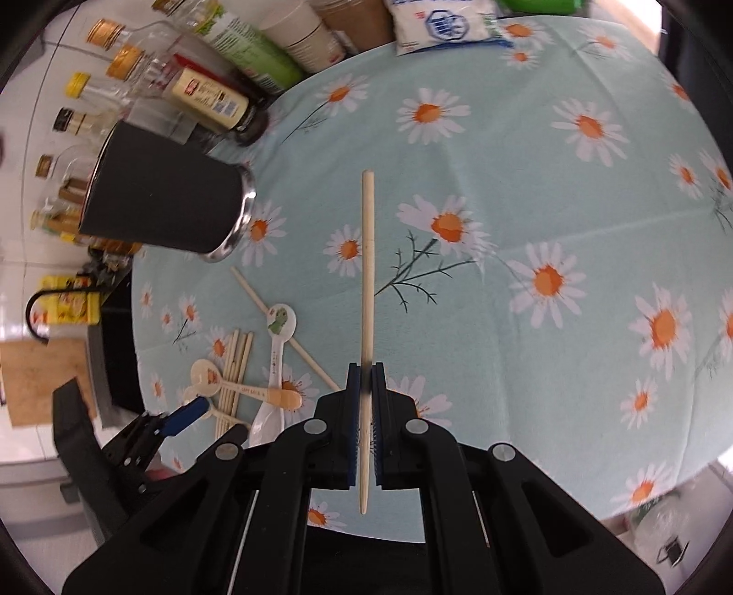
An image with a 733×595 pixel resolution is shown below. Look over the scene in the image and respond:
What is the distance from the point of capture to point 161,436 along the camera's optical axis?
183 millimetres

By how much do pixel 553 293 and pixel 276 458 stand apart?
0.17 metres

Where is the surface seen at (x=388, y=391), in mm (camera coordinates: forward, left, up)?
(98, -9, -31)

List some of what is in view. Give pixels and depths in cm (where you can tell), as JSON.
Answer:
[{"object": "pale chopstick", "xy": [367, 274], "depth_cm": 12.3}, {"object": "white bag", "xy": [439, 23]}]

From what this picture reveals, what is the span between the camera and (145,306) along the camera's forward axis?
37.8 cm

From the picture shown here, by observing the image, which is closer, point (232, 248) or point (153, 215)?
point (153, 215)

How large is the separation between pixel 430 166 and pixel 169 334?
0.38 meters

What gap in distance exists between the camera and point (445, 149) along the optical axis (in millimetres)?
178

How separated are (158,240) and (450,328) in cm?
26.5

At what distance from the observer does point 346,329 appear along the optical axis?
0.21 meters

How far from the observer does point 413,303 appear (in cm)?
18.8

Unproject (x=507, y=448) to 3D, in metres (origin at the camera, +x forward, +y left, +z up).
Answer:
(0.065, -0.041, -0.041)

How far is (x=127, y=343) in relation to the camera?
659 millimetres

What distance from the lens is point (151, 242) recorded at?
21.2 centimetres

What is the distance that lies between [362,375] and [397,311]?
8.1cm

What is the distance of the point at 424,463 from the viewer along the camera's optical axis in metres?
0.07

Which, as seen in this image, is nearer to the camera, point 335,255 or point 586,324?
point 586,324
